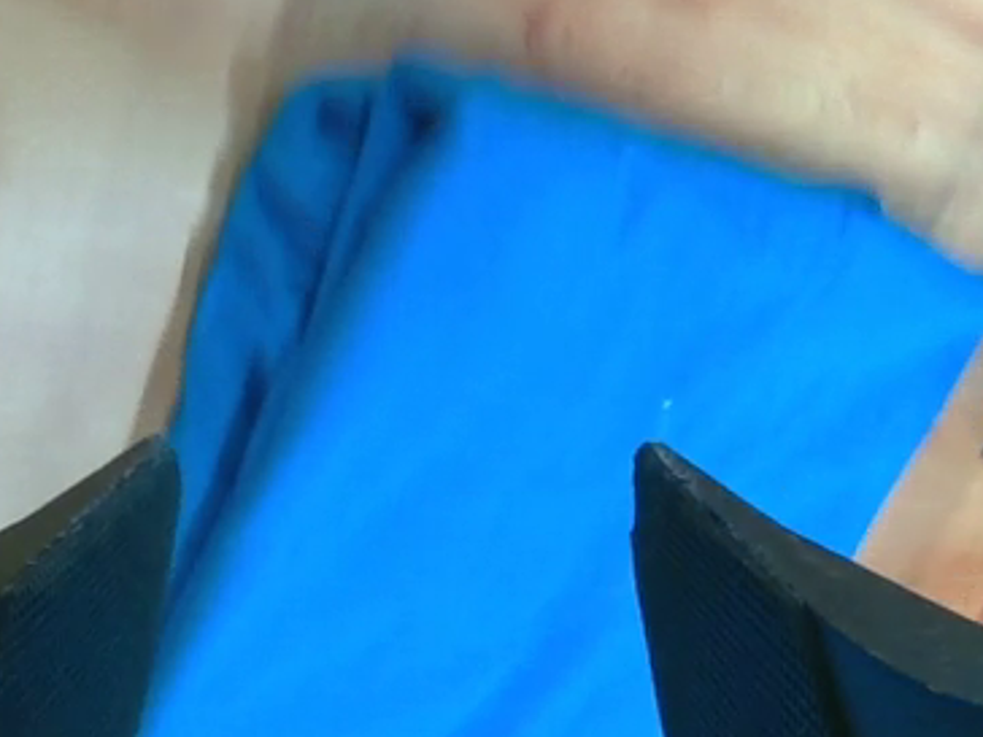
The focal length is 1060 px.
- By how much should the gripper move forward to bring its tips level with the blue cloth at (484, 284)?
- 2.0 in
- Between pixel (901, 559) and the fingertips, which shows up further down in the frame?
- pixel (901, 559)
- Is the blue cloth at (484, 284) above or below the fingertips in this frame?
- above
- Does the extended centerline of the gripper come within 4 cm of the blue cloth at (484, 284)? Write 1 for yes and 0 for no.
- 1
